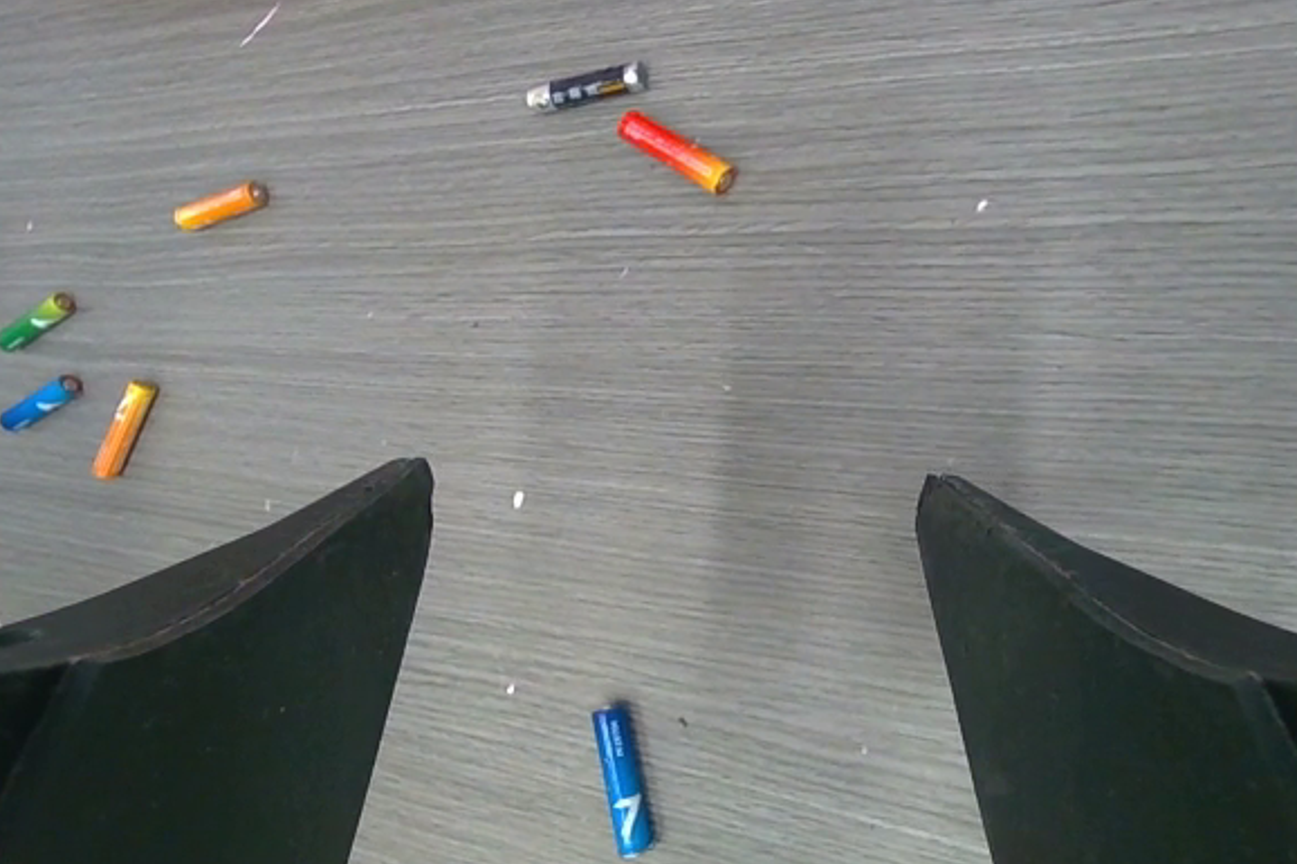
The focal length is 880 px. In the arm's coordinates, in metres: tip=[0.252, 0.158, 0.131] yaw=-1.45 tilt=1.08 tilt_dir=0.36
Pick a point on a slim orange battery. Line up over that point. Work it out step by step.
Slim orange battery: at (651, 135)
Where the gripper would land: (841, 500)
Offset right in the image ≈ -0.054 m
Offset up in the image ≈ 0.115 m
Image right, in the arm's axes = (cos(yaw), sin(yaw)) = (cos(-1.45), sin(-1.45)) = (0.121, -0.993)
Image up, in the arm's axes = (-sin(yaw), cos(yaw)) = (0.993, 0.121)
Move = offset right × image right + offset up × image up = -0.054 × (0.121, -0.993) + 0.115 × (0.993, 0.121) = (0.108, 0.068) m
Goal = tip + move = (0.252, 0.158) + (0.108, 0.068) = (0.360, 0.226) m
Distance to move = √(0.108² + 0.068²) = 0.128 m
Lined up to begin with (within 0.02 m)? 0.128 ≥ 0.02, so no
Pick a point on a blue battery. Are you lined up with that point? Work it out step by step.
Blue battery: at (611, 723)
Where the gripper would land: (841, 500)
Offset right in the image ≈ -0.070 m
Offset up in the image ≈ -0.067 m
Image right, in the arm's axes = (cos(yaw), sin(yaw)) = (cos(-1.45), sin(-1.45)) = (0.121, -0.993)
Image up, in the arm's axes = (-sin(yaw), cos(yaw)) = (0.993, 0.121)
Move = offset right × image right + offset up × image up = -0.070 × (0.121, -0.993) + (-0.067) × (0.993, 0.121) = (-0.075, 0.061) m
Goal = tip + move = (0.252, 0.158) + (-0.075, 0.061) = (0.177, 0.219) m
Distance to move = √((-0.075)² + 0.061²) = 0.097 m
Lined up (within 0.02 m)? 0.097 ≥ 0.02, so no
